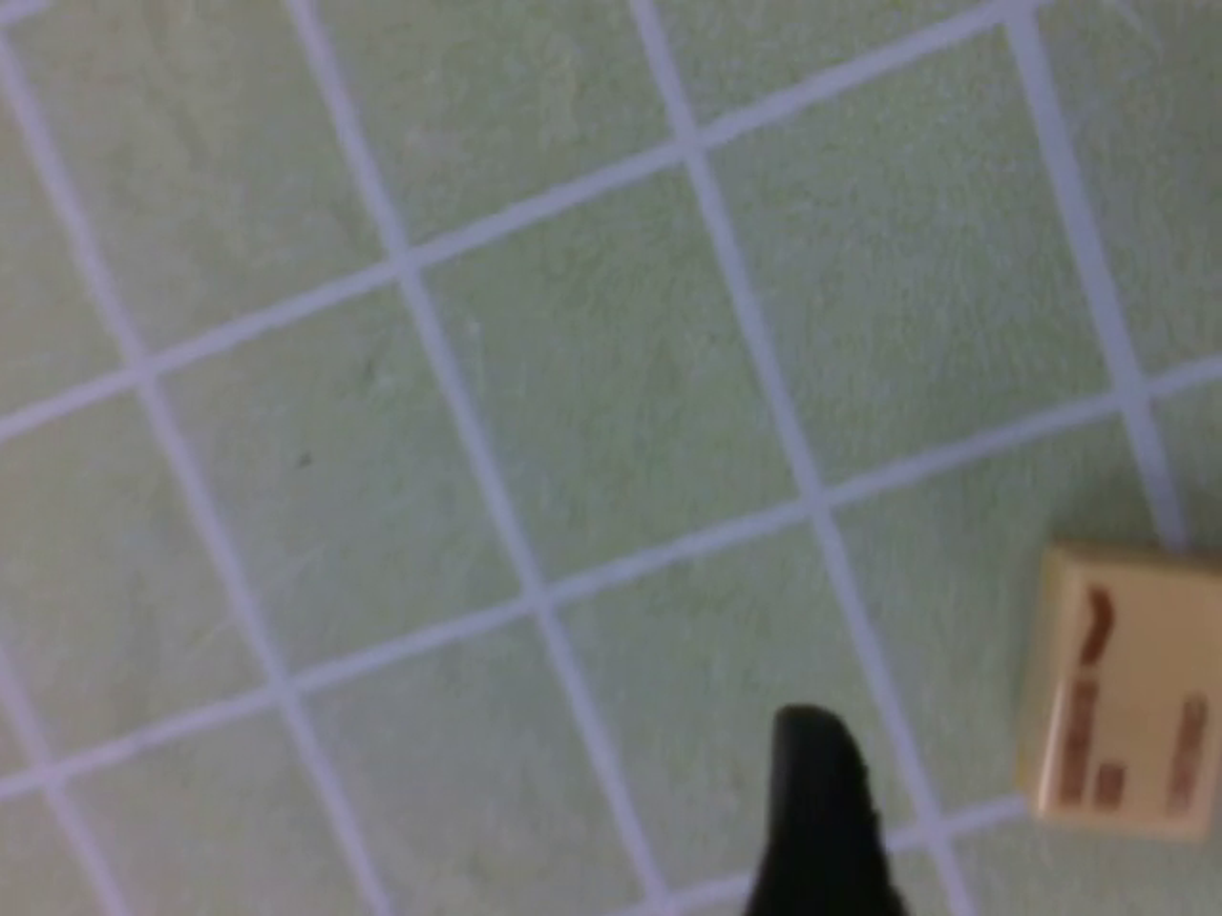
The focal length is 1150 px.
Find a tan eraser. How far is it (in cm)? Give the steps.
Pixel: (1121, 695)
Edges: (1109, 829), (1143, 554)
Apparent size = sqrt((1143 - 1109)**2 + (829 - 554)**2) = 277 px
Actual size ~ 3.5 cm
Depth = focal length * actual size / apparent size = 1150 * 3.5 / 277 = 14.5 cm
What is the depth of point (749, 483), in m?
0.153
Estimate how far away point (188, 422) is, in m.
0.160
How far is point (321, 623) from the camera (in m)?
0.164
